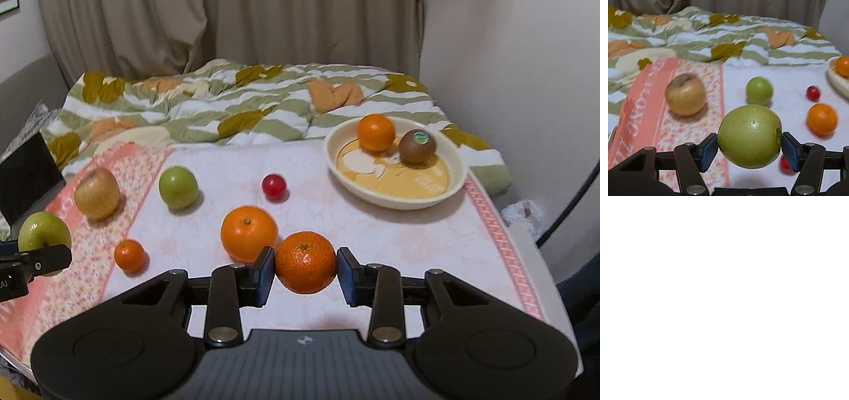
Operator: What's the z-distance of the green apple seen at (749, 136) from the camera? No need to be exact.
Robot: About 13 cm
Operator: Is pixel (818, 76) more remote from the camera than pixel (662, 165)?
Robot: Yes
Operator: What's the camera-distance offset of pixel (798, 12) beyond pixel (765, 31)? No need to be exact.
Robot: About 47 cm
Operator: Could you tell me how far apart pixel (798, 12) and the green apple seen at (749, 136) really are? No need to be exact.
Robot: About 166 cm
